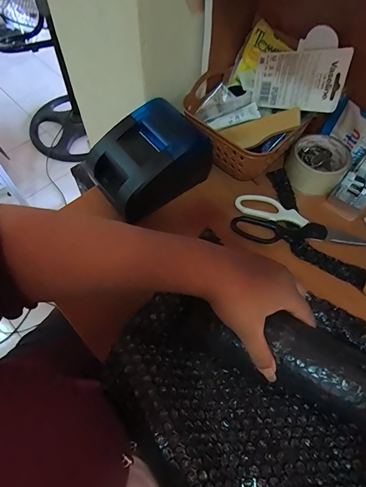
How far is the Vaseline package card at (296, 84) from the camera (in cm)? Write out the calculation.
Opposite edges: (254, 80), (345, 80)
Physical size ≈ 12.8 cm
Size in pixels = 345 − 254 = 91 px
Focal length ≈ 310 px
Depth = focal length × physical size / size in pixels = 310 × 12.8 / 91 = 43.6 cm
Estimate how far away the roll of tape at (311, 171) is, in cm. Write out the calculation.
Opposite edges: (284, 165), (350, 165)
Physical size ≈ 10.2 cm
Size in pixels = 350 − 284 = 66 px
Depth = focal length × physical size / size in pixels = 310 × 10.2 / 66 = 47.9 cm
